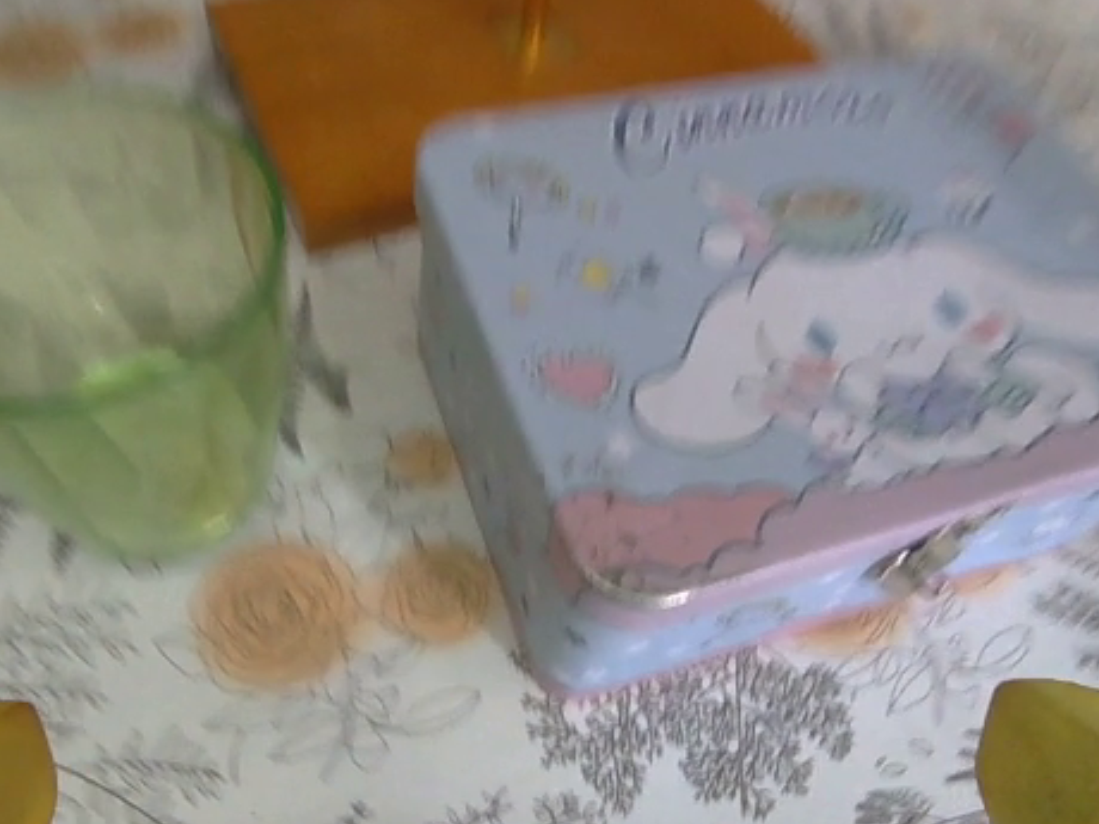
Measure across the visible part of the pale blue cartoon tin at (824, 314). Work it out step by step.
Actual size ≈ 13.8 cm
Endpoints: (753, 76), (908, 591)
Apparent size = sqrt((908 - 753)^2 + (591 - 76)^2) = 538 px
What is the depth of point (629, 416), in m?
0.19
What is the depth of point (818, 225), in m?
0.22
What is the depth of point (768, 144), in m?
0.24
